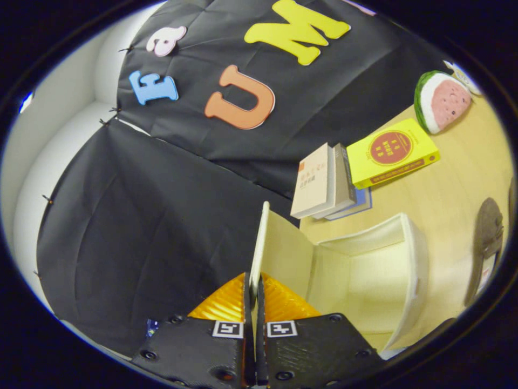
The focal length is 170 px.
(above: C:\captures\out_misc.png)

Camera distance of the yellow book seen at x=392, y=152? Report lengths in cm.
37.1 cm.
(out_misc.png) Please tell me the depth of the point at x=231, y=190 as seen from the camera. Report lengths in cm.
106.2 cm.
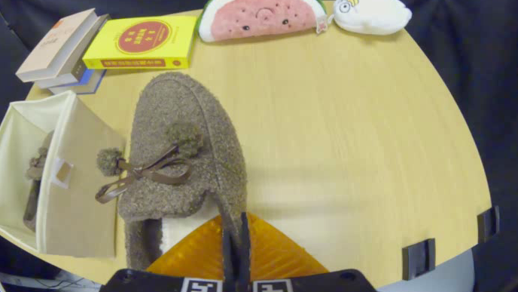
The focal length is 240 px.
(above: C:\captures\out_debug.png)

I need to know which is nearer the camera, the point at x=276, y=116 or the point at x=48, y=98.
The point at x=48, y=98.
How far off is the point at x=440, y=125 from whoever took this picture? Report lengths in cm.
40.1 cm.
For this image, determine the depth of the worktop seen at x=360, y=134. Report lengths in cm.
40.3 cm.
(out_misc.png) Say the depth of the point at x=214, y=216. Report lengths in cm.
100.3 cm.
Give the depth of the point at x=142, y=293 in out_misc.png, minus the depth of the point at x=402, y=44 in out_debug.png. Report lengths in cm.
10.3 cm.
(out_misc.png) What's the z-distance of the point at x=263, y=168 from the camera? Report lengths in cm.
100.7 cm.
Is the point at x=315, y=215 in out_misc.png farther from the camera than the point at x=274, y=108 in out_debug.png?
Yes.
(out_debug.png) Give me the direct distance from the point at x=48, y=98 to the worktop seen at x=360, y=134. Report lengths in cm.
52.2 cm.
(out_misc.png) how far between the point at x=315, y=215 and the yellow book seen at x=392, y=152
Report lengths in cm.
34.9 cm.
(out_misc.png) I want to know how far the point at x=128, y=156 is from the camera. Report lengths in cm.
91.7 cm.
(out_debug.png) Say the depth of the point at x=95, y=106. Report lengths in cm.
44.3 cm.
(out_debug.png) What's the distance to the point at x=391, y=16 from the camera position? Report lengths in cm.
43.0 cm.
